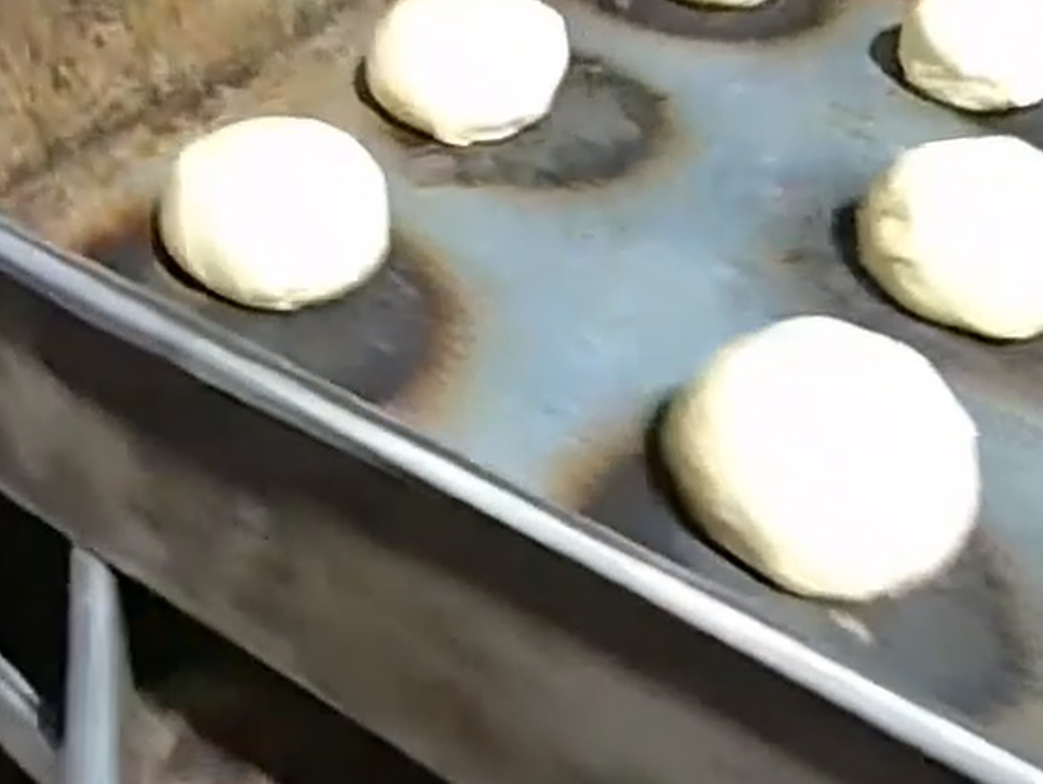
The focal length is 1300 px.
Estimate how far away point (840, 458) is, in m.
0.231
